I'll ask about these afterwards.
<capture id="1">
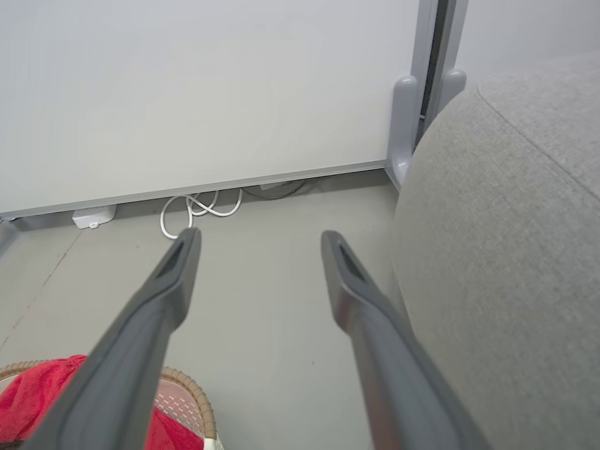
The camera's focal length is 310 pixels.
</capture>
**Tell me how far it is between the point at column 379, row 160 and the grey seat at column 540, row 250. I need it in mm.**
The point at column 379, row 160 and the grey seat at column 540, row 250 are 510 mm apart.

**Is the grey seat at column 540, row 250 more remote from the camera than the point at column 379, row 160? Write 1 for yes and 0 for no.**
0

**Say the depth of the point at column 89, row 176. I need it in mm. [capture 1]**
Relative to the camera, the point at column 89, row 176 sits at a depth of 607 mm.

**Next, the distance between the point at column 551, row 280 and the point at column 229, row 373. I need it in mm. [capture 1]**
The Euclidean distance from the point at column 551, row 280 to the point at column 229, row 373 measures 405 mm.

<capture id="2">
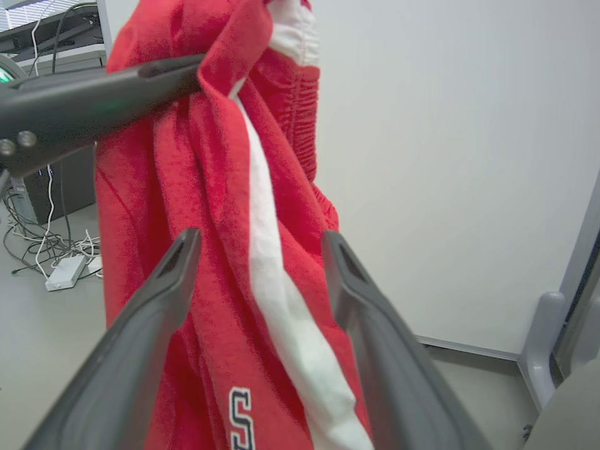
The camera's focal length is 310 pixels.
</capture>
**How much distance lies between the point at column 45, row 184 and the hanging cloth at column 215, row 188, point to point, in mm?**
The point at column 45, row 184 and the hanging cloth at column 215, row 188 are 1963 mm apart.

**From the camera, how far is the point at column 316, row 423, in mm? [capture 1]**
The camera is separated from the point at column 316, row 423 by 388 mm.

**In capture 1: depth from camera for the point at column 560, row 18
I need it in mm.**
Along the camera's viewing axis, the point at column 560, row 18 is 498 mm out.

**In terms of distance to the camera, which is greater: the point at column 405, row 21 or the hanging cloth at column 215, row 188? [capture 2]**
Given the point at column 405, row 21 and the hanging cloth at column 215, row 188, the farther one from the lens is the point at column 405, row 21.

